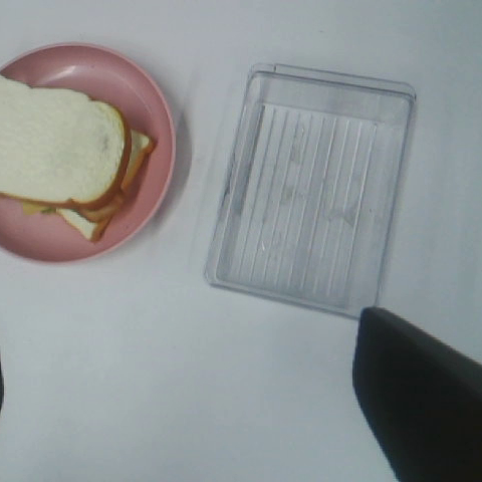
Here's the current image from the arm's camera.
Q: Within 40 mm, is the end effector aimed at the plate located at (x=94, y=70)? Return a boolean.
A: False
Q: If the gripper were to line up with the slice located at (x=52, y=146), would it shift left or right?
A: Hmm, left.
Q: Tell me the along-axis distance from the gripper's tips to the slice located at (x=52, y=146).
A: 314 mm from the fingertips.
